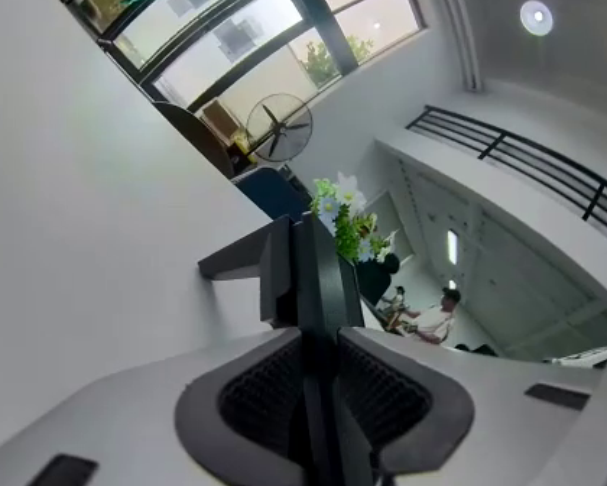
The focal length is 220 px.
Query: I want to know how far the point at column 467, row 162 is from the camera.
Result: Close to 220.4 centimetres.
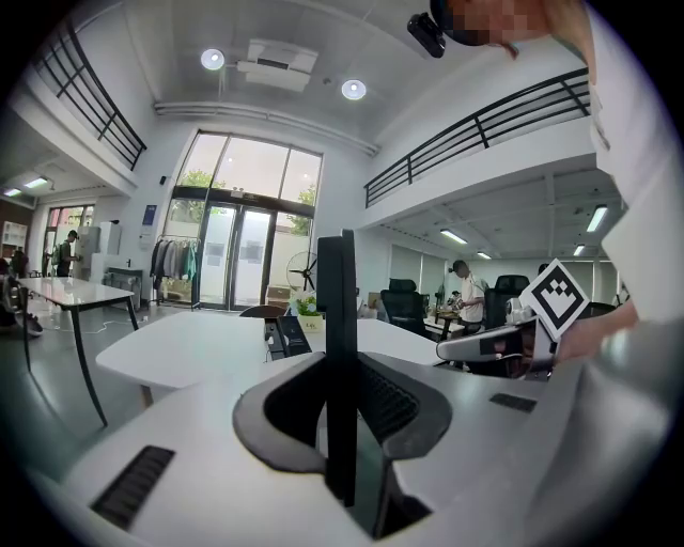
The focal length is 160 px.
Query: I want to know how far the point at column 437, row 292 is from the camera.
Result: Close to 535.9 centimetres.
